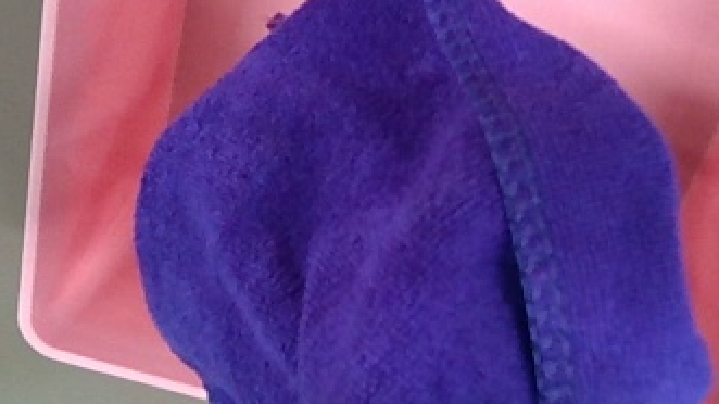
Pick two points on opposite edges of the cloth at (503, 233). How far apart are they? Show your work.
Physical span ≈ 9.9 cm
Opposite edges: (197, 378), (670, 154)
Apparent span = sqrt((670 - 197)^2 + (378 - 154)^2) = 523 px
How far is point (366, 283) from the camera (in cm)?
14.2
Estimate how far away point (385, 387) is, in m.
0.129
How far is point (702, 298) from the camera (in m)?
0.322
